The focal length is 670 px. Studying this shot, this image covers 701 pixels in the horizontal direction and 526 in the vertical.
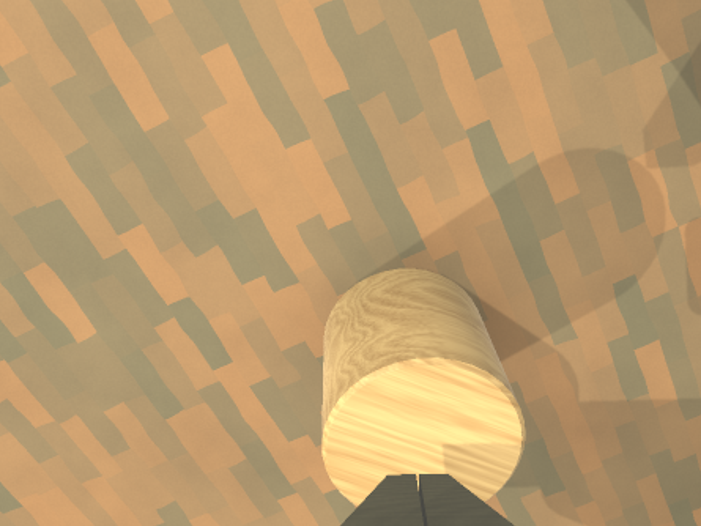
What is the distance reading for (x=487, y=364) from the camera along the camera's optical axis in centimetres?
19.6

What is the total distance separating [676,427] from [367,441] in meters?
0.157

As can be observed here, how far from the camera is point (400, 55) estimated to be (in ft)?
0.708

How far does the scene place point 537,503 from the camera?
294mm

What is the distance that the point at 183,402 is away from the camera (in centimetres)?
26.7

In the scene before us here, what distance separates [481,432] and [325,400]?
4.8cm

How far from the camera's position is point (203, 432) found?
0.273 metres

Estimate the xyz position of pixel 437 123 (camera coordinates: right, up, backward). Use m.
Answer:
(0.029, 0.047, -0.225)

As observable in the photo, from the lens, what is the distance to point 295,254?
243mm

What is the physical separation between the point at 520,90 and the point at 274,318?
12.0cm

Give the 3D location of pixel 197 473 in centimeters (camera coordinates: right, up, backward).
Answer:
(-6.4, -8.8, -28.1)

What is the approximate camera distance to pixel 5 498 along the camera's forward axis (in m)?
0.284

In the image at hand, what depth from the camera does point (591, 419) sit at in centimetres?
27.6

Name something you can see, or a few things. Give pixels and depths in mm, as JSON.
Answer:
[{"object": "cylinder", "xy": [415, 388], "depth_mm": 190}]

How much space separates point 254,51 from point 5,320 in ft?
0.447
